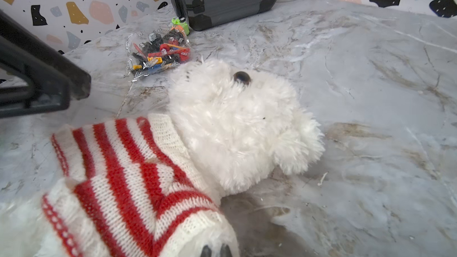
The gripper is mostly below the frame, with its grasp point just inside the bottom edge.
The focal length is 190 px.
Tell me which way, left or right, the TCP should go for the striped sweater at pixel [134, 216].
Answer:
Left.
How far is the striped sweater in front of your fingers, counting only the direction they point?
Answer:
~0.017 m.
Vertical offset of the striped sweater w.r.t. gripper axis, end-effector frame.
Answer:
0.008 m up.
